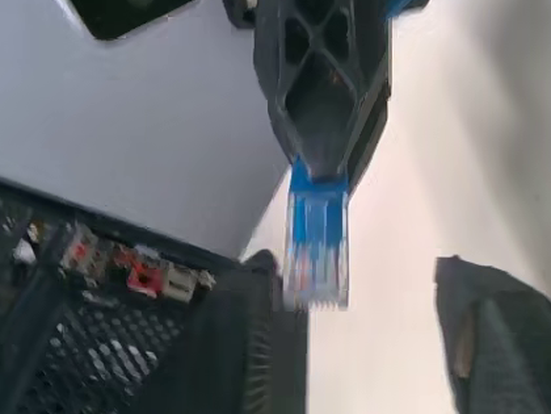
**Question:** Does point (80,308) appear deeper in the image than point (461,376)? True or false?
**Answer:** true

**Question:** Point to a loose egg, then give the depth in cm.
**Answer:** I can't answer that: there isn't a loose egg in the photo.

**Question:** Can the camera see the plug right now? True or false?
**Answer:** true

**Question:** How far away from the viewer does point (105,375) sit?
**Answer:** approx. 29.6 centimetres

